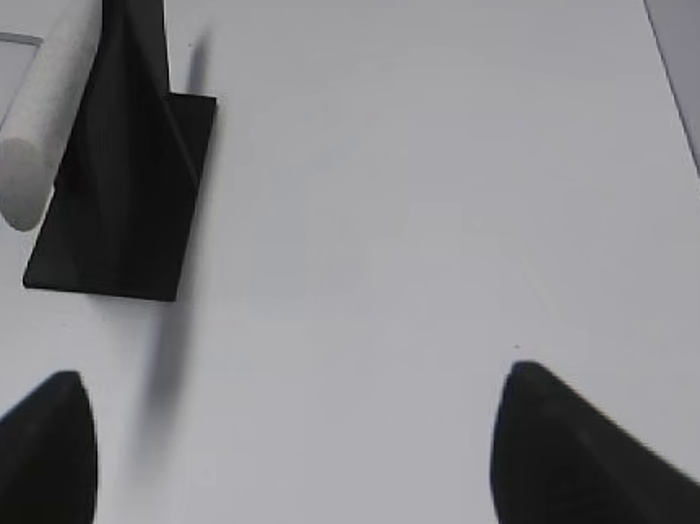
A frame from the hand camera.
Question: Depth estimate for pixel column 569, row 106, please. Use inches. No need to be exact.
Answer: 21 inches

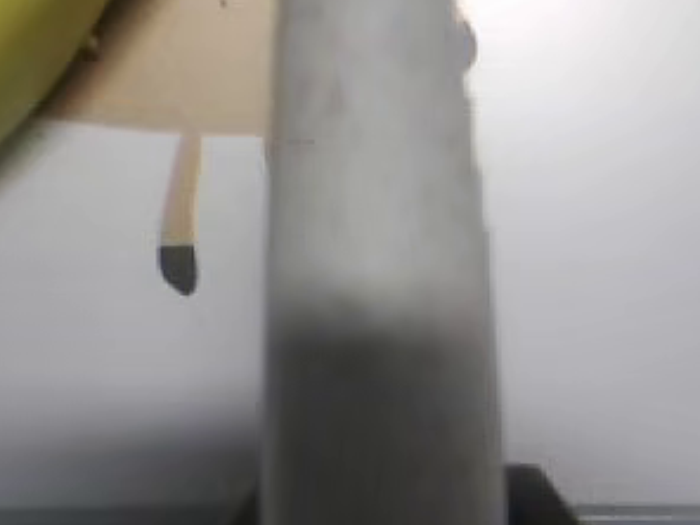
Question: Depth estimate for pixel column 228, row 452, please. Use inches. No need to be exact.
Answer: 7 inches

